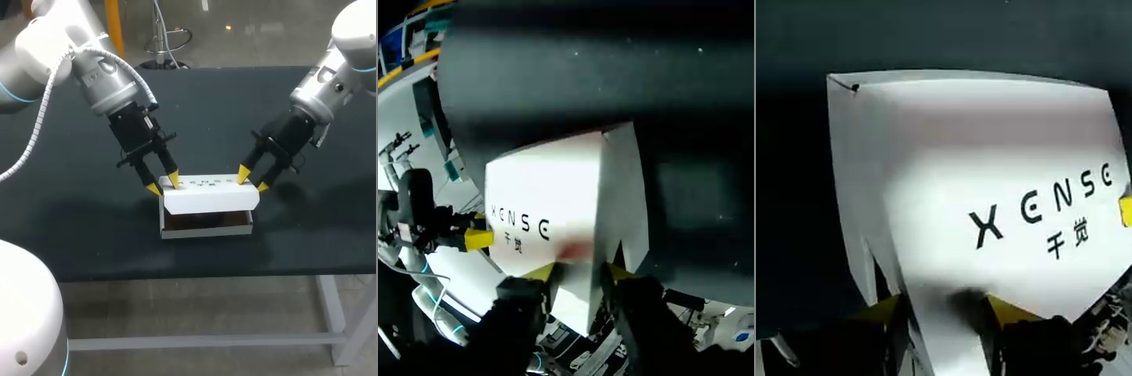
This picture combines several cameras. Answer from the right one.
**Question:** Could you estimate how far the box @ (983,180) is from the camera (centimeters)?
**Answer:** That's 10.5 centimeters.

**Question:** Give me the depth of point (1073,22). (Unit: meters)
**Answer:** Looks like 0.180 meters.

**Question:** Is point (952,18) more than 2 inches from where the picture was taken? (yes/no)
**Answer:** Yes

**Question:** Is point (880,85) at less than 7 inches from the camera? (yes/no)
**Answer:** Yes

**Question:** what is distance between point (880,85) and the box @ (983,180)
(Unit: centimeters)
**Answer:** Around 5.2 centimeters, point to point.

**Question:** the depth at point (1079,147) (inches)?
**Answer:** Point (1079,147) sits about 5.8 inches away.

